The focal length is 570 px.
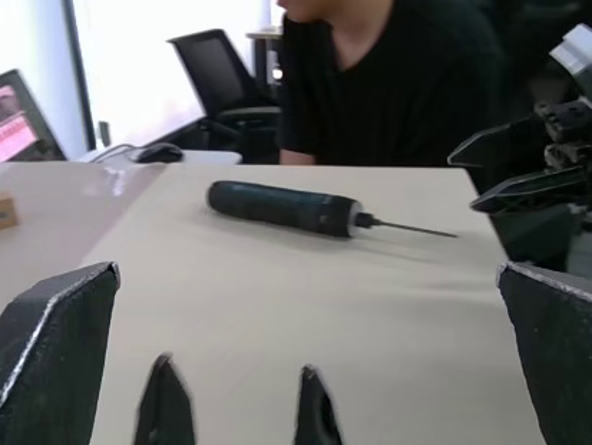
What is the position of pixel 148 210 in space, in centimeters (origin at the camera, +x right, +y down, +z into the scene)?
(-16.5, -1.4, 63.6)

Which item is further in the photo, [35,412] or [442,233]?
[442,233]

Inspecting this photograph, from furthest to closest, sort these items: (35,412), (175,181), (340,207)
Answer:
(175,181) > (340,207) > (35,412)

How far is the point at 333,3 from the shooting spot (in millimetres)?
850

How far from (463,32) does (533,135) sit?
0.444 meters

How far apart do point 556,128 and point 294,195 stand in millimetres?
247

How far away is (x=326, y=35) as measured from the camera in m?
0.892

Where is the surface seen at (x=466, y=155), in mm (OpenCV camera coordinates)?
(148, -58, 513)

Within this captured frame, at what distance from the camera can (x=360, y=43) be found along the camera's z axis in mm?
879

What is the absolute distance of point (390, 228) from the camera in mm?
582

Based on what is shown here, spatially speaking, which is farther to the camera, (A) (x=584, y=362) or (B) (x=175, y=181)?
(B) (x=175, y=181)

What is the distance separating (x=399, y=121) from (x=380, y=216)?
0.314m

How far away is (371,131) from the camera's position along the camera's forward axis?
0.903 metres

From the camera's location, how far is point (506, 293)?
0.321 feet

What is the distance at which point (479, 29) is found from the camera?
875 millimetres

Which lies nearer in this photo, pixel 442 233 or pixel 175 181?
pixel 442 233

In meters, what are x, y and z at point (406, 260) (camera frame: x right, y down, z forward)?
(0.098, 0.034, 0.519)

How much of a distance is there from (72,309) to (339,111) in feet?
2.833

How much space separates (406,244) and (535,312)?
1.528 ft

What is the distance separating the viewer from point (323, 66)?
90.4 centimetres

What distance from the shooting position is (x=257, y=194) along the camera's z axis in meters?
0.597

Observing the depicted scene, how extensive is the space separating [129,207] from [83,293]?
58.6 cm

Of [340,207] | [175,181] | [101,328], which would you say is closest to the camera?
[101,328]
